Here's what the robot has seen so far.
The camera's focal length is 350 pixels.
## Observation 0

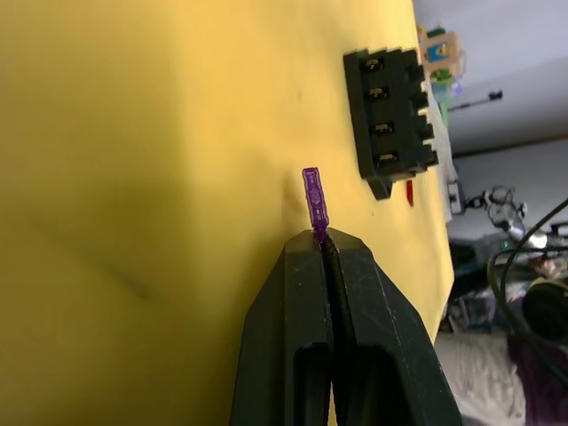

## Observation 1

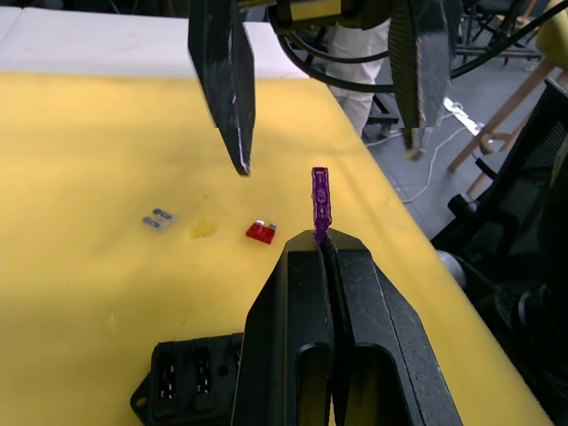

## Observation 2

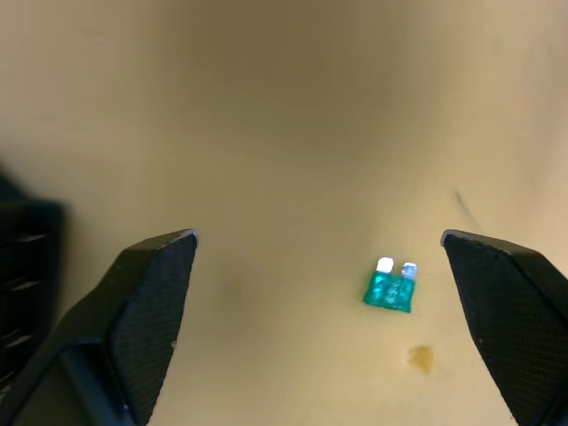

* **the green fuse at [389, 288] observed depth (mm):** 120
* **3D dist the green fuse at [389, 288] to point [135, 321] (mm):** 86
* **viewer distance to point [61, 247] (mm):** 101
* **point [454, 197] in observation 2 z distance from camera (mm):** 120
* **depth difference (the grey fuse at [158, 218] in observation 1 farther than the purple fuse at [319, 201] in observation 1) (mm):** 141
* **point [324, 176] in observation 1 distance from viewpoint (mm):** 97
